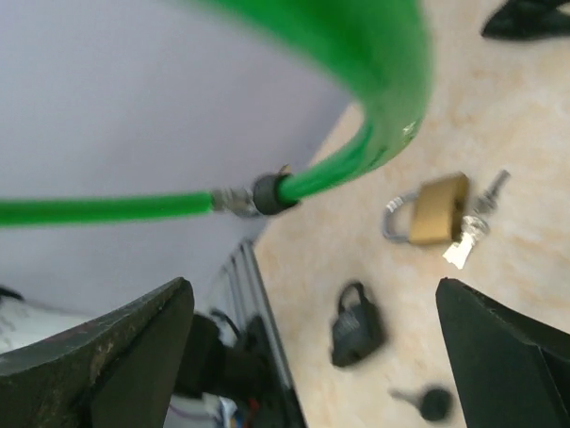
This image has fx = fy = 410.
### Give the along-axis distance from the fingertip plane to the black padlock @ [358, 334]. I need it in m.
0.088 metres

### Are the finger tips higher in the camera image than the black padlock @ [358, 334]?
yes

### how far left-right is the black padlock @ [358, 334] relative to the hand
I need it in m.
right: 0.030 metres

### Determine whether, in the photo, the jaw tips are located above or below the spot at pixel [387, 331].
above

